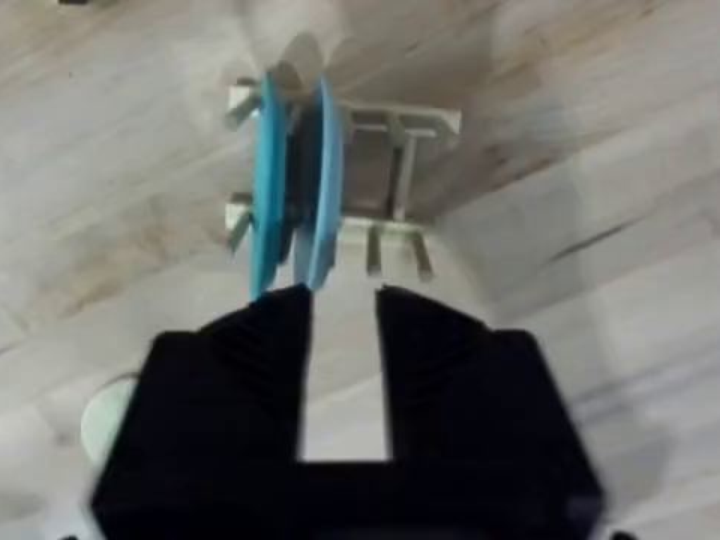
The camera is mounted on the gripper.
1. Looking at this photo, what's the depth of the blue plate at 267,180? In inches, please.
Roughly 8.4 in
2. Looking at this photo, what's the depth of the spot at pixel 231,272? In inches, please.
Roughly 13.9 in
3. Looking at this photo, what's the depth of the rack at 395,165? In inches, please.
Roughly 12.6 in
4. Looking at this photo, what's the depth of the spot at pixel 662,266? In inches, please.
Roughly 13.9 in
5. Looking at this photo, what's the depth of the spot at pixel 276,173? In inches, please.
Roughly 8.5 in
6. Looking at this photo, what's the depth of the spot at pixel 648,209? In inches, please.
Roughly 13.2 in
